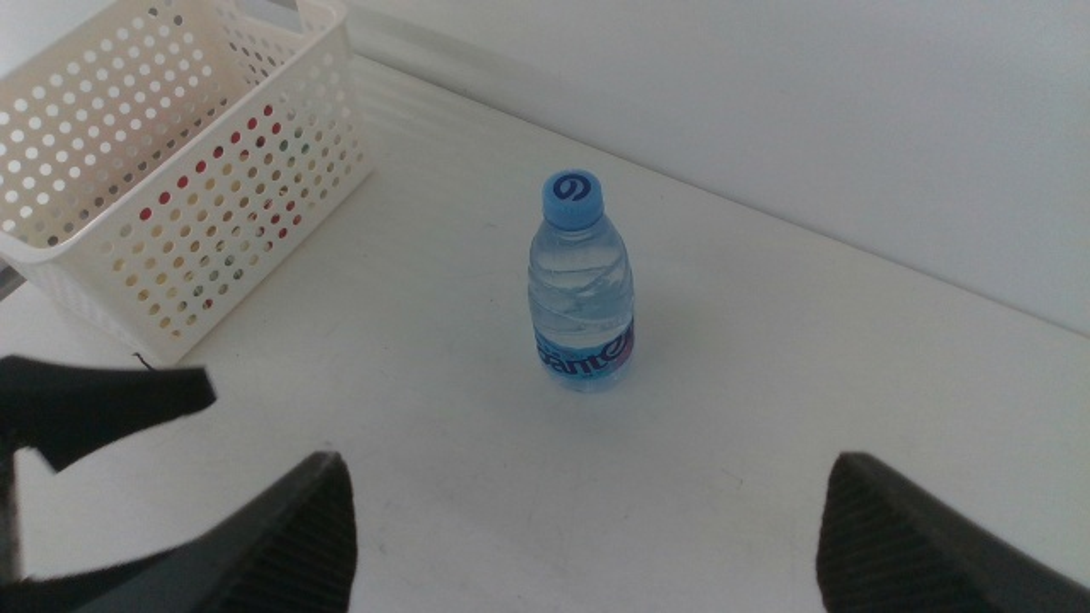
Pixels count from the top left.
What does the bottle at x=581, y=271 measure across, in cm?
6.0 centimeters, roughly.
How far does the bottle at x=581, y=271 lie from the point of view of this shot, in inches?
The bottle at x=581, y=271 sits about 16.6 inches away.
